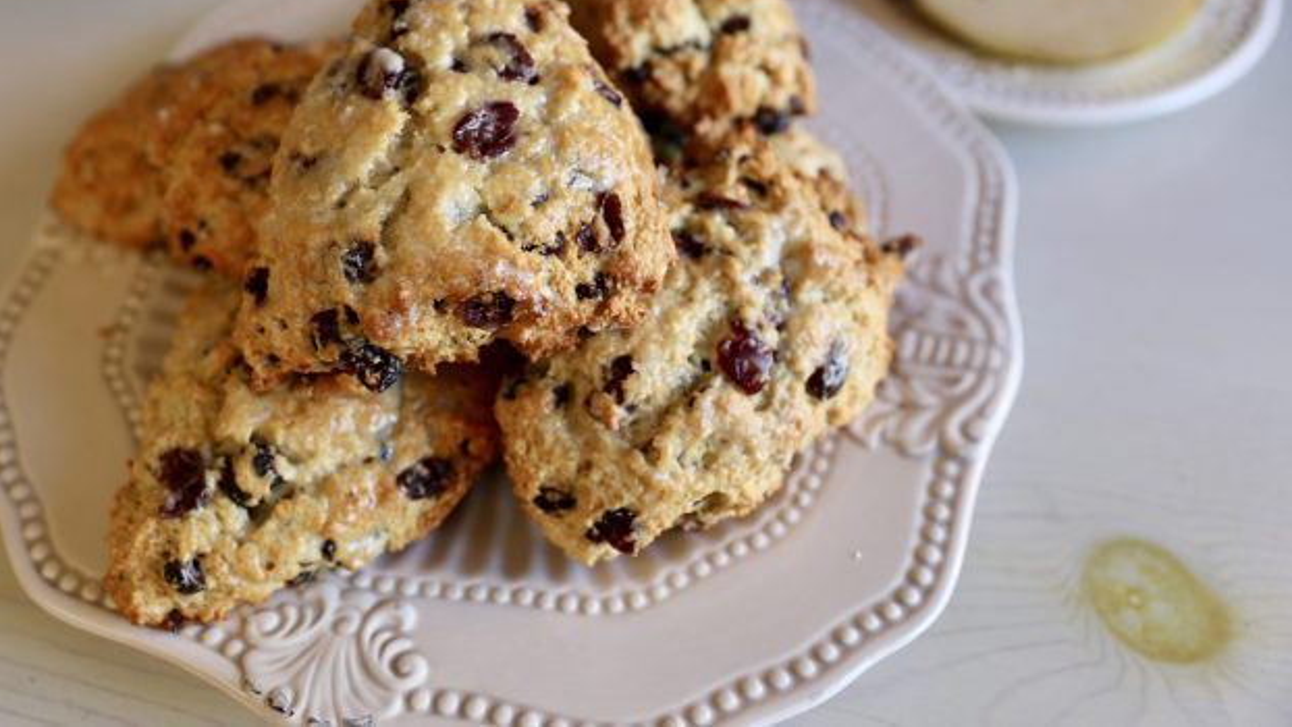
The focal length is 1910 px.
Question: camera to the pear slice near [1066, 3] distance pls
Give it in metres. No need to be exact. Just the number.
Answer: 0.52

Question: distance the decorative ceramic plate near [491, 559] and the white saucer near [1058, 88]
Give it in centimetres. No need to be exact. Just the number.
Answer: 20

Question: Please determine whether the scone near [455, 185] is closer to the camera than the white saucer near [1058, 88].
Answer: Yes.

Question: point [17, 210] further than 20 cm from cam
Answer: Yes.

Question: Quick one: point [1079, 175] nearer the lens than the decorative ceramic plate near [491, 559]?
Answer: No.

